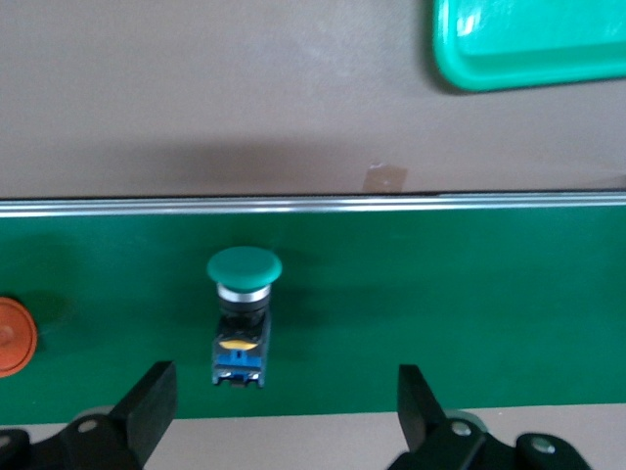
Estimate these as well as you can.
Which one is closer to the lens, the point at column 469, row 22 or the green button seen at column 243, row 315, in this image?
It's the green button seen at column 243, row 315.
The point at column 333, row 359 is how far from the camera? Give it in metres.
The depth is 0.250 m.
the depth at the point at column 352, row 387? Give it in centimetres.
That's 25.8 cm.
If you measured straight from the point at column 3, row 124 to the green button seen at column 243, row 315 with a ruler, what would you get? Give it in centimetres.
Around 21.6 cm, point to point.
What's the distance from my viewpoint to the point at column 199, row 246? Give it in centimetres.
About 21.9 cm.
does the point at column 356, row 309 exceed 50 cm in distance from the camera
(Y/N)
N
